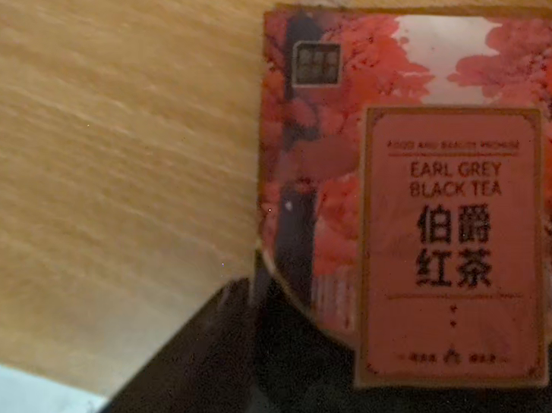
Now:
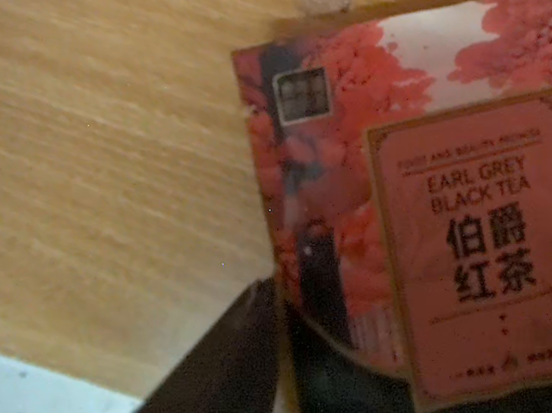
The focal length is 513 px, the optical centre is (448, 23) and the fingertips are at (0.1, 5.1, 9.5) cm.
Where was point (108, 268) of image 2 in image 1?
[80, 264]
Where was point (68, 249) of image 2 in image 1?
[39, 244]
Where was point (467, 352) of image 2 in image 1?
[414, 336]
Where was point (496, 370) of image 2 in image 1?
[438, 361]
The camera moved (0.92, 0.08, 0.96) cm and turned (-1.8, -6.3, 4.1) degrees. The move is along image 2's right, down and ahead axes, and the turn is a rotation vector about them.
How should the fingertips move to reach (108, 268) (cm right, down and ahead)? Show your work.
Same point in image 1: (80, 264)
Lens distortion: small
With the camera's turn undone = (80, 264) rotated by (1.8, 6.3, -4.1) degrees = (179, 251)
Parallax in x = 179 − 108 = 71 px
Pixels from centre = 179 − 448 = -269 px
Depth = (focal length × move right − pixels from centre × move ahead) ÷ parallax = (513 × 0.92 − (-269) × 0.96) ÷ 71 = (471.96 − (-258.24)) ÷ 71 = 730.2 ÷ 71 = 10.3 cm
Right of the camera ≈ -6.8 cm
Down from the camera ≈ 4.6 cm
Offset = (right, down, depth) − fingertips = (-6.8, 4.6, 10.3) − (0.1, 5.1, 9.5) = (-6.9, -0.5, 0.8) cm
Is that point where the fingertips would close? no
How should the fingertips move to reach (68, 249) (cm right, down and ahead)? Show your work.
Same point in image 1: (39, 244)
Lens distortion: small
With the camera's turn undone = (39, 244) rotated by (1.8, 6.3, -4.1) degrees = (143, 234)
Parallax in x = 143 − 68 = 75 px
Pixels from centre = 143 − 448 = -305 px
Depth = (focal length × move right − pixels from centre × move ahead) ÷ parallax = (513 × 0.92 − (-305) × 0.96) ÷ 75 = (471.96 − (-292.8)) ÷ 75 = 764.76 ÷ 75 = 10.2 cm
Right of the camera ≈ -7.6 cm
Down from the camera ≈ 4.2 cm
Offset = (right, down, depth) − fingertips = (-7.6, 4.2, 10.2) − (0.1, 5.1, 9.5) = (-7.7, -0.9, 0.7) cm
Is that point where the fingertips would close? no
